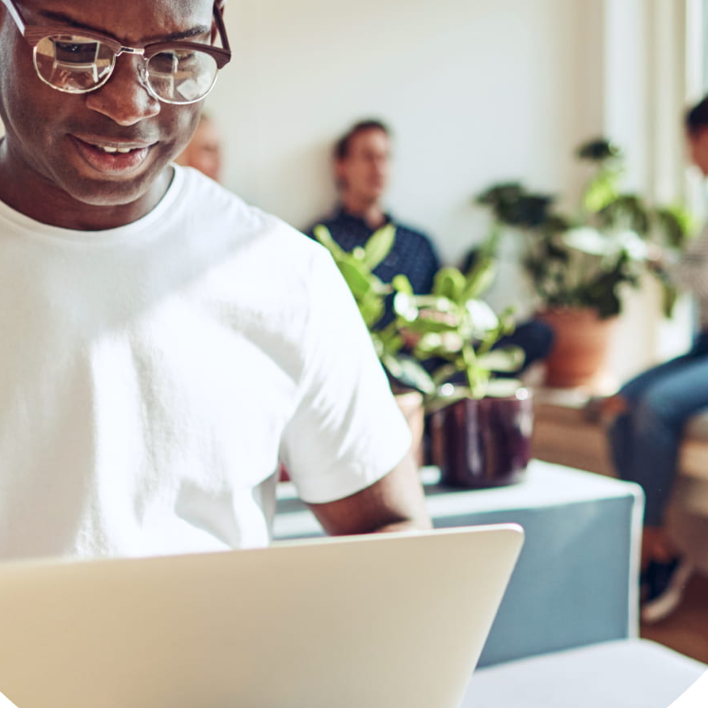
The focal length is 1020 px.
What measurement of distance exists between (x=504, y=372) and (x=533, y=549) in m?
0.23

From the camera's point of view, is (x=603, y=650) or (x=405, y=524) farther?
(x=603, y=650)

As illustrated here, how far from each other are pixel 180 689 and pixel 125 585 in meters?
0.07

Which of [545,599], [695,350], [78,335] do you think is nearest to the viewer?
[78,335]

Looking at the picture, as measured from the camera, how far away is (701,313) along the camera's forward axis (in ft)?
7.08

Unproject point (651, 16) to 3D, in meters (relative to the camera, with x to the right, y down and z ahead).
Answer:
(0.33, -0.37, 1.11)

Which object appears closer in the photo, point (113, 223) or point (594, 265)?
point (113, 223)

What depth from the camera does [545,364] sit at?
1.02 meters

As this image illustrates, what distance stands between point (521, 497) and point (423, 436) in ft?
0.29

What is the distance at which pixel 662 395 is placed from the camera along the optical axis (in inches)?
72.9

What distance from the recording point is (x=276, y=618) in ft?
1.48

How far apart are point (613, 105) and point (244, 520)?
0.74 m

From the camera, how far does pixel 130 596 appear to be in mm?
432

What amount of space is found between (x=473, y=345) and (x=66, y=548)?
386mm

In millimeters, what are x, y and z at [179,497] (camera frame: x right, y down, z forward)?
(-93, 77, 548)

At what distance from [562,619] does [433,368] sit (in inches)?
8.2

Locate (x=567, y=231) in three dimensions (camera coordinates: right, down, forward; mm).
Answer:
(248, -142, 1187)

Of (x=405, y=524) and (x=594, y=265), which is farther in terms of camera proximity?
(x=594, y=265)

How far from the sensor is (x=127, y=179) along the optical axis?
1.74 ft

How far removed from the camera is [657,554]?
40.6 inches

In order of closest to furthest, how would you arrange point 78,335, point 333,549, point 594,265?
1. point 333,549
2. point 78,335
3. point 594,265

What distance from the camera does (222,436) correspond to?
56cm

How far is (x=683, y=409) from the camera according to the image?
6.38ft
